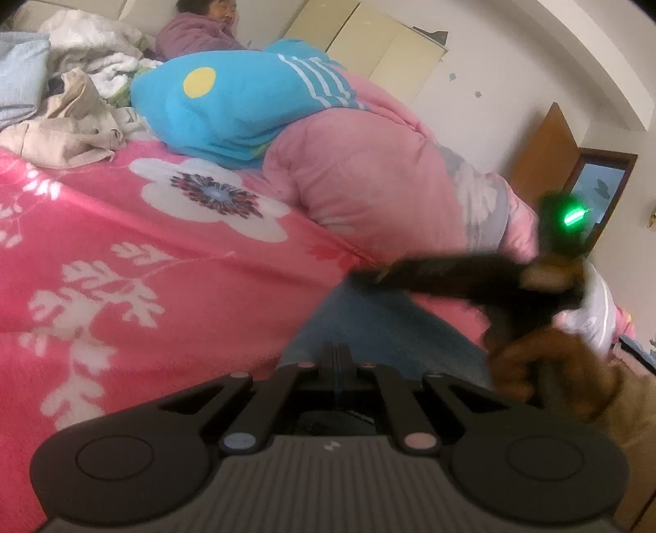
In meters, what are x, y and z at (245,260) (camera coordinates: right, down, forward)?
(-0.077, -0.019, 0.272)

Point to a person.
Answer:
(197, 29)

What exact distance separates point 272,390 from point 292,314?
6.43 inches

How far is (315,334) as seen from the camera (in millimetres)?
189

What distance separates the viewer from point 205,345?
16.5cm

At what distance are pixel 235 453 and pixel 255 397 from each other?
26mm

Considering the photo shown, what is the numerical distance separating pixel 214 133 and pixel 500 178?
1.749 feet

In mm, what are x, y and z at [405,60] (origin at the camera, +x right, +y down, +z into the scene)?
(529, -1541, 1686)

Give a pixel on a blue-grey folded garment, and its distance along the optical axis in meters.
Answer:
(381,328), 0.227 meters

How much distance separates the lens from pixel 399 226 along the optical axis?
0.455 m

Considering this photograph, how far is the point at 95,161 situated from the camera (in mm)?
271

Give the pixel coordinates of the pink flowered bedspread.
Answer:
[122, 254]

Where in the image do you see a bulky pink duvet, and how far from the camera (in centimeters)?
(369, 176), 42.5 centimeters

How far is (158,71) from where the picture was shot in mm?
375

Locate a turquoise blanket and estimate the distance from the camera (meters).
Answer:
(230, 107), 0.381 meters

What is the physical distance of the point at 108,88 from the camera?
411 millimetres

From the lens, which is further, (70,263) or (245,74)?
(245,74)

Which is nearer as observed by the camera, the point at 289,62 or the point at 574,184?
the point at 289,62

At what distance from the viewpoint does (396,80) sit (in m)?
1.776

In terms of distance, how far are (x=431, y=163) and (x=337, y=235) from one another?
8.29 inches

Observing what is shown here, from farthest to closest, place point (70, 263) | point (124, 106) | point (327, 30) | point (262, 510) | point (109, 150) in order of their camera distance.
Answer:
point (327, 30) > point (124, 106) > point (109, 150) > point (70, 263) > point (262, 510)

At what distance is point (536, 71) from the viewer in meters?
1.812
